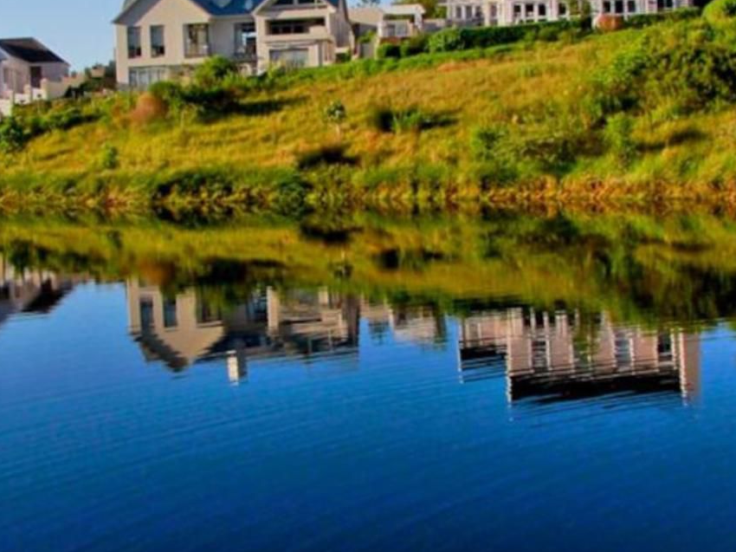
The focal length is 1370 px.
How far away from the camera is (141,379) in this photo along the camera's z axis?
16.1m

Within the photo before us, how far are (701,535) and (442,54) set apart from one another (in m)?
50.1

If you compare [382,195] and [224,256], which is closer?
[224,256]

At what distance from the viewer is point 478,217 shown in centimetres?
3775

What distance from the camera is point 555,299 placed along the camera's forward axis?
21.4 m

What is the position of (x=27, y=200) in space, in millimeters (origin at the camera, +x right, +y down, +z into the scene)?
(-13006, -2876, 51768)

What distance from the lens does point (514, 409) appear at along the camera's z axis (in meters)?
13.8

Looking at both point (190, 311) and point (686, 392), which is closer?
point (686, 392)

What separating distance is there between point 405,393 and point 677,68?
1242 inches

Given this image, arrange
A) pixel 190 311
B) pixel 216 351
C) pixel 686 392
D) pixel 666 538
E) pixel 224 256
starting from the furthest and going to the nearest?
1. pixel 224 256
2. pixel 190 311
3. pixel 216 351
4. pixel 686 392
5. pixel 666 538

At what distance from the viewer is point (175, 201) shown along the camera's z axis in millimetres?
47487

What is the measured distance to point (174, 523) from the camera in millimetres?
10243

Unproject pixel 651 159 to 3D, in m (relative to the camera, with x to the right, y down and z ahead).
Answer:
(8.44, -3.46, 40.93)

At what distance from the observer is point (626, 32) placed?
185 feet

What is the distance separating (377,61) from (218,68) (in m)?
6.95

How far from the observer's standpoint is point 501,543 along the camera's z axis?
954 cm

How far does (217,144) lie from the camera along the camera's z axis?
51469 mm

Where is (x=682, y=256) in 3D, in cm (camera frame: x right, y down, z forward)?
(604, -37, 2644)

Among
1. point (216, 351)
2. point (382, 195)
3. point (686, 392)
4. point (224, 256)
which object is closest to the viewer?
point (686, 392)

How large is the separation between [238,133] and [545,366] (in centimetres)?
3738

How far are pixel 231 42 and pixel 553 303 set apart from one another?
54.7m

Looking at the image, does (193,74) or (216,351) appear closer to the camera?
(216,351)

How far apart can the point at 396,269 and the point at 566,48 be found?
31292 millimetres
